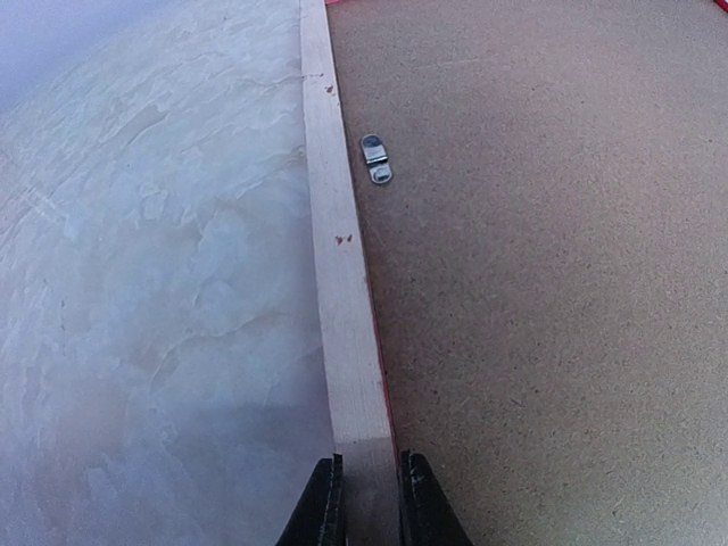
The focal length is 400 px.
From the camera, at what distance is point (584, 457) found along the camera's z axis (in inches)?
4.00

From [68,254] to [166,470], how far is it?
5.24 inches

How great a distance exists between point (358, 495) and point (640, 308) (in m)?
0.11

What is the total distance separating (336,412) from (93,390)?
110mm

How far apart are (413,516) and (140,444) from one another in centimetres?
11.6

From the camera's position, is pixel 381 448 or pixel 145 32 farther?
pixel 145 32

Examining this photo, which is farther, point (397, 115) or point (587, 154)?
point (397, 115)

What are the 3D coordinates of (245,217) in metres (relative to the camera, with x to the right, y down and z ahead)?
(-0.050, -0.023, 0.162)

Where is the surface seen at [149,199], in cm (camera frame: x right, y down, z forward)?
(-10.8, -3.7, 18.0)

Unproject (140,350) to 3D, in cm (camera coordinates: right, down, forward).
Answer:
(-9.1, 3.1, 14.4)

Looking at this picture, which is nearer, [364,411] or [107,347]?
[364,411]

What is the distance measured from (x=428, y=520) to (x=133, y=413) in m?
0.12

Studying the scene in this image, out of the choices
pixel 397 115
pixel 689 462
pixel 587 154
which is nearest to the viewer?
pixel 689 462

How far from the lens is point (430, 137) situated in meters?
0.16

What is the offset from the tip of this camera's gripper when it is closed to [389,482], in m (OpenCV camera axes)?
(0.006, 0.009, 0.010)

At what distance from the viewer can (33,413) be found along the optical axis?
141 mm

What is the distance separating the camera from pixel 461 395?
0.12 meters

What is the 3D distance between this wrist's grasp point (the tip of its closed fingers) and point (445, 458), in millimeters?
29

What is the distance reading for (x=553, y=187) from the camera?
14.1cm

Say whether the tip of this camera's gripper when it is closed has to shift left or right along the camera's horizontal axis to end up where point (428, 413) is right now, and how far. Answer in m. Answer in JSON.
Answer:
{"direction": "right", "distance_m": 0.018}

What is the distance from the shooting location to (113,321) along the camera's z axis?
153 mm

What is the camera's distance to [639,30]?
0.17 metres

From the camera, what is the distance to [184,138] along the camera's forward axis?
194mm

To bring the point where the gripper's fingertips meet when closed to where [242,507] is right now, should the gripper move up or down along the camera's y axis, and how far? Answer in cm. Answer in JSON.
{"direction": "down", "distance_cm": 2.7}

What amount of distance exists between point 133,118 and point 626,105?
28.2cm

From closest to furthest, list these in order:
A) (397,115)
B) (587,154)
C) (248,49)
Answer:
(587,154) → (397,115) → (248,49)

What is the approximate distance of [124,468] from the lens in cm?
12.4
